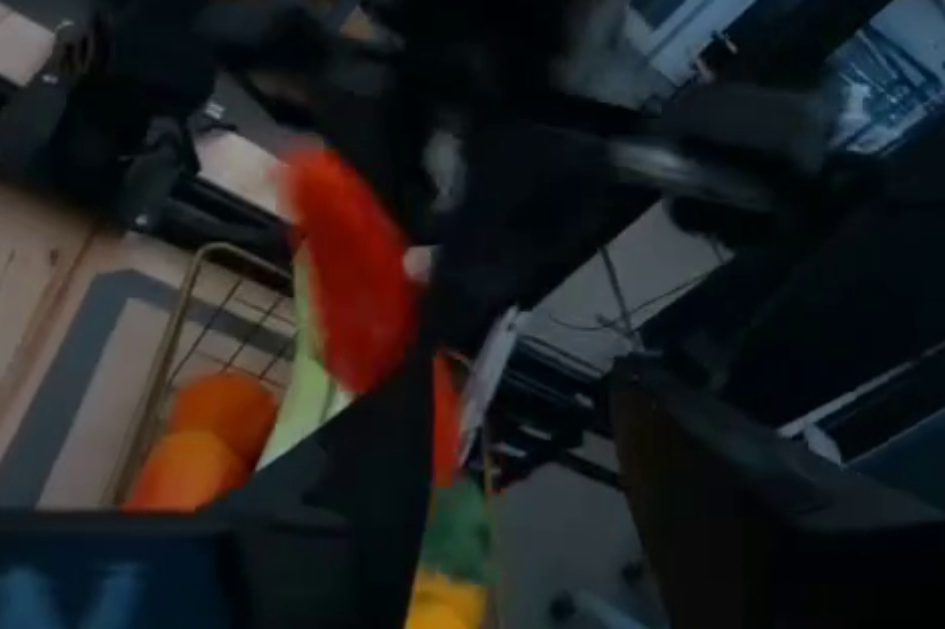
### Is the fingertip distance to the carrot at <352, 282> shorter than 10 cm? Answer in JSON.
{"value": true}

